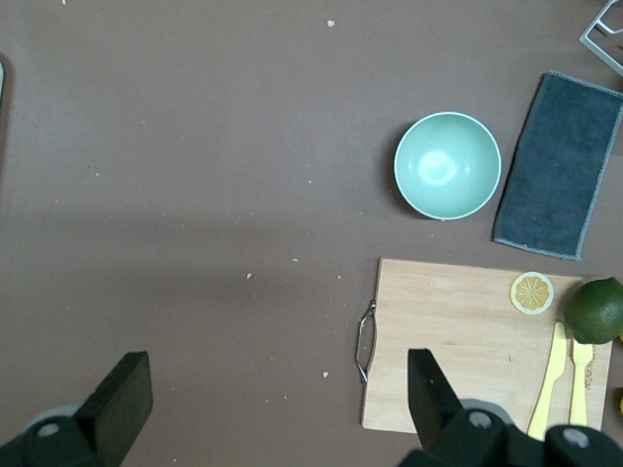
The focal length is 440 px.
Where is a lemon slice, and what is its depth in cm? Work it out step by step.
Position in the image: (531, 291)
Edges: (510, 293), (553, 293)
Size in pixels = 553 - 510 = 43 px
Real size ≈ 5.8 cm
Depth = focal length × real size / size in pixels = 440 × 5.8 / 43 = 59.3 cm
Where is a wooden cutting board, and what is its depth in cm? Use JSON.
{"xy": [454, 311], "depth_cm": 58.1}
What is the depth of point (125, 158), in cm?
58.4
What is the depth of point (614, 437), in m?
0.603
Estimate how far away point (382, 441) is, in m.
0.601
